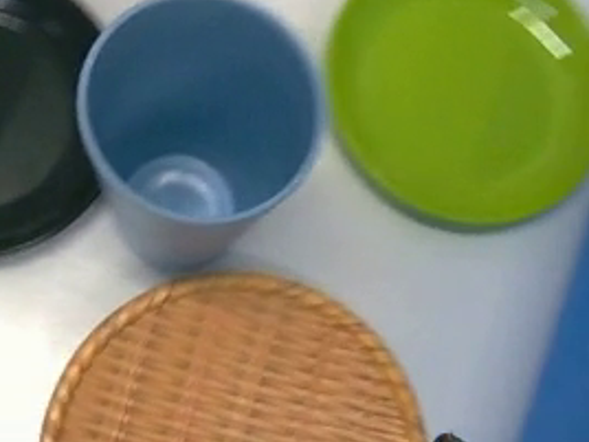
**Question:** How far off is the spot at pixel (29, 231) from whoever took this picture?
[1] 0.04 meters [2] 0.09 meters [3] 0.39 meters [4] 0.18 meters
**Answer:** 3

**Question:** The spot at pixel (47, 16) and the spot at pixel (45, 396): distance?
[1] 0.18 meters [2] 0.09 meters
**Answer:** 1

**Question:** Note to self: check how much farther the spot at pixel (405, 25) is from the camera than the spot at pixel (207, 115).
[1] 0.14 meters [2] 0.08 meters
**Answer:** 2

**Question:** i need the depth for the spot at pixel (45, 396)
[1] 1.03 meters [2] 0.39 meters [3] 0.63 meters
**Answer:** 2

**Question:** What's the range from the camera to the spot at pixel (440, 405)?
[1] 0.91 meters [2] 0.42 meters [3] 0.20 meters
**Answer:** 2

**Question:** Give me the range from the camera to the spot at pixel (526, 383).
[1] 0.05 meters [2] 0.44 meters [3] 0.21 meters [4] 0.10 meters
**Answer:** 2

